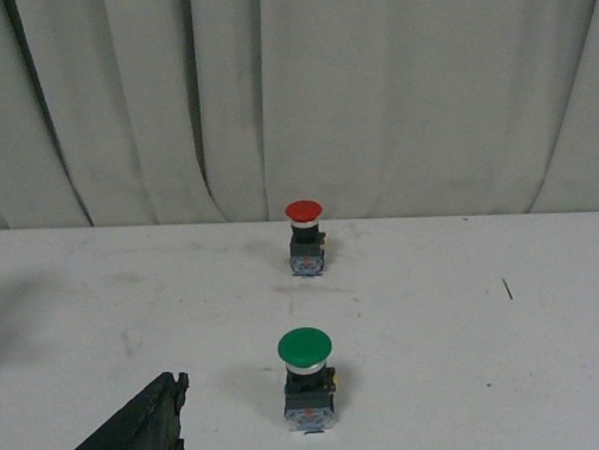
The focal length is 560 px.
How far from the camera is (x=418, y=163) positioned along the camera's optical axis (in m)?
0.659

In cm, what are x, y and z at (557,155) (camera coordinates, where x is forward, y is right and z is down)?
(63.6, 30.5, -8.2)

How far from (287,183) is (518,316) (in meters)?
0.312

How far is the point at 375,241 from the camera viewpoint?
66.0cm

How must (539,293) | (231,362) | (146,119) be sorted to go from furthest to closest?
(146,119) → (539,293) → (231,362)

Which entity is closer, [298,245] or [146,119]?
[298,245]

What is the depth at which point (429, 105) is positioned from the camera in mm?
616

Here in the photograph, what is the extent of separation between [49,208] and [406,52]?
0.480 metres

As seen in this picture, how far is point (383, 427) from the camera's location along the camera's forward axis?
1.360 ft

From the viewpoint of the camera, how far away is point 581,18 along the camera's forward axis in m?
0.566

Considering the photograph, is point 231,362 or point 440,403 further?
point 231,362

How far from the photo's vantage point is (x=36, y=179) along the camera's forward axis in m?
0.698

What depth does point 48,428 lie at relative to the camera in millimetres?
443

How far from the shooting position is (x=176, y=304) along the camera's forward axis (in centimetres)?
57.8

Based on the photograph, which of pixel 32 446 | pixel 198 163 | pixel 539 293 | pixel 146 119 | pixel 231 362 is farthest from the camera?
pixel 198 163

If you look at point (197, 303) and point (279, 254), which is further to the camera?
point (279, 254)

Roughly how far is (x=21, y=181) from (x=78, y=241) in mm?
98

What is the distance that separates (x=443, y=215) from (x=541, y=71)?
0.206m

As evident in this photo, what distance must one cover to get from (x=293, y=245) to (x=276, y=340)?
0.114m

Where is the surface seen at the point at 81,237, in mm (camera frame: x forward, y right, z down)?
(721, -274, 17)

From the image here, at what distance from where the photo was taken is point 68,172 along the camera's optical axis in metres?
0.696

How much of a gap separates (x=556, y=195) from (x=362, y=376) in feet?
1.242

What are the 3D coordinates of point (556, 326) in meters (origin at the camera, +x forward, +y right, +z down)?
(0.502, 0.242, 0.096)
